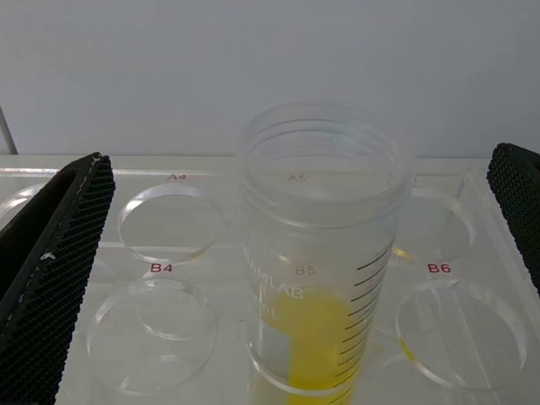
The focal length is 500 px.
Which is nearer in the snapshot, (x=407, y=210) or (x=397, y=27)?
(x=397, y=27)

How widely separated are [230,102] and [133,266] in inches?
3.90

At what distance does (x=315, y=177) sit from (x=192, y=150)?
70 millimetres

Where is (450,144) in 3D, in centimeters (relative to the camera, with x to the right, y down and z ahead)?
(10.2, -3.3, 28.3)

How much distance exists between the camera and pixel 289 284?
0.091 meters

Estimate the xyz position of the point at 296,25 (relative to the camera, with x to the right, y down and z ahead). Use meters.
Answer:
(0.012, -0.083, 0.231)

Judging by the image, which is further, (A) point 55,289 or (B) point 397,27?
(B) point 397,27

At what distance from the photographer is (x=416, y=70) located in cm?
24.9

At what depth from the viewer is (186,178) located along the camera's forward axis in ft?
0.874

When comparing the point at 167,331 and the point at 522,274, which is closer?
the point at 167,331

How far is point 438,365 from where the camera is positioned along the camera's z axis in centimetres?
19.1

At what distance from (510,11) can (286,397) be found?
0.678 ft

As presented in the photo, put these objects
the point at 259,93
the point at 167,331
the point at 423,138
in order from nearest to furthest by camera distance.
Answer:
1. the point at 167,331
2. the point at 259,93
3. the point at 423,138

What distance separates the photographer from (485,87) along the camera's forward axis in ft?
0.847

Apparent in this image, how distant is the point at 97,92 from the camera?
0.251 metres

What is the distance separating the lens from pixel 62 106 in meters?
0.256

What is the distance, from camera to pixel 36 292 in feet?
0.271

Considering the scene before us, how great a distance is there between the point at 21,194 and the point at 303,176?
0.144 metres

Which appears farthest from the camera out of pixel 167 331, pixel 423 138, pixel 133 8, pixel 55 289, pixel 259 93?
pixel 423 138

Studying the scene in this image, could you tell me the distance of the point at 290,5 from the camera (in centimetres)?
22.4

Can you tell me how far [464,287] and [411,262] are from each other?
0.97 inches

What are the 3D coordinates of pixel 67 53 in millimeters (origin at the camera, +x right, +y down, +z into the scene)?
(-98, -71, 235)

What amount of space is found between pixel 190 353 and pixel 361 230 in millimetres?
87
